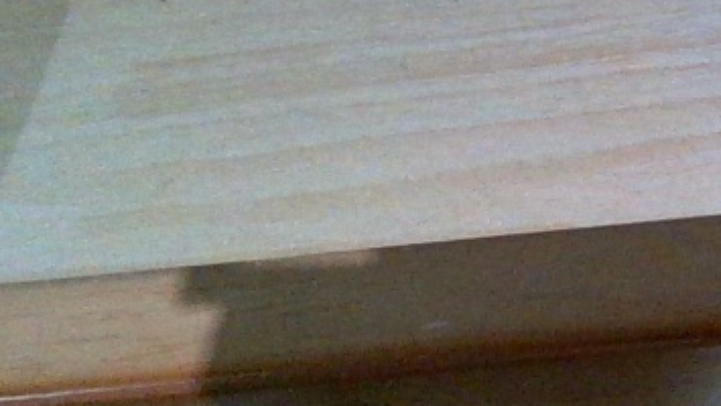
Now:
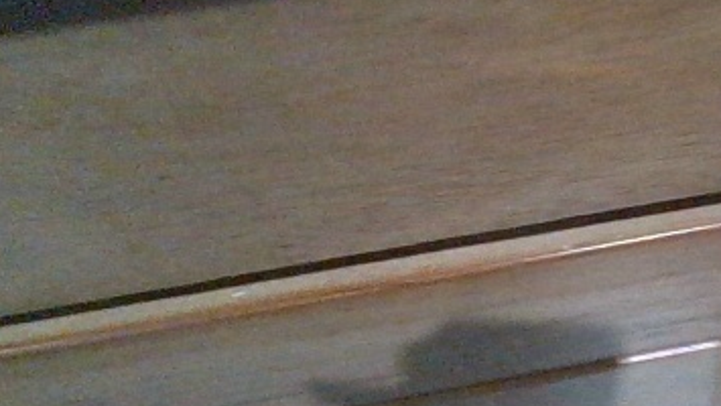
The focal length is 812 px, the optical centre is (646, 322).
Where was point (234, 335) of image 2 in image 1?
out of view
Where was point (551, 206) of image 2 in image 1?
out of view
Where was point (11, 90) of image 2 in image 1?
out of view
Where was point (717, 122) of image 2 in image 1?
out of view
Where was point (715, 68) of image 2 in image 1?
out of view
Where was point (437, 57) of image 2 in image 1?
out of view
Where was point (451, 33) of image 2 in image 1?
out of view
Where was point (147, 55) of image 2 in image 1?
out of view
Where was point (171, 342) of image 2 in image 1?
out of view
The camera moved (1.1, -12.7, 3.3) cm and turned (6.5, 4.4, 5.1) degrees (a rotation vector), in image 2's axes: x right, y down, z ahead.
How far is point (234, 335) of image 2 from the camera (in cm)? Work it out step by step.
Match in image 1: out of view, so can't triangulate
Estimated depth: about 15.7 cm
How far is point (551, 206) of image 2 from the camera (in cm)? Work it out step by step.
Match in image 1: out of view, so can't triangulate
Estimated depth: about 14.8 cm
